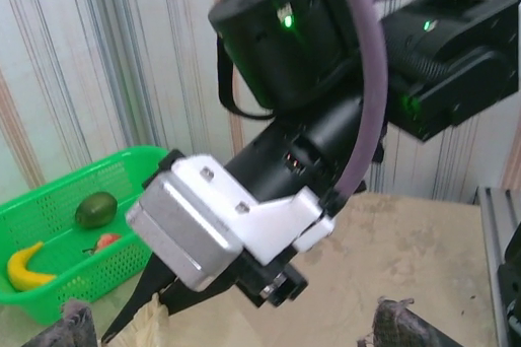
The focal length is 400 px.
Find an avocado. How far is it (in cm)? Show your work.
Position in the image: (96, 211)
Endpoints: (81, 226), (112, 195)
Size in pixels = √((112 - 81)² + (226 - 195)²) = 44 px
Real size ≈ 7.7 cm
Distance from the camera = focal length · real size / size in pixels = 400 · 7.7 / 44 = 70.0 cm
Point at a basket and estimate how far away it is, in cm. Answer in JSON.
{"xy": [39, 216], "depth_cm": 70.0}
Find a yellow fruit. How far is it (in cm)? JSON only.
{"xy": [24, 280], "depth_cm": 59.2}
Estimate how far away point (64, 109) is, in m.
0.780
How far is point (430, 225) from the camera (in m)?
0.644
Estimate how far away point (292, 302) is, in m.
0.543
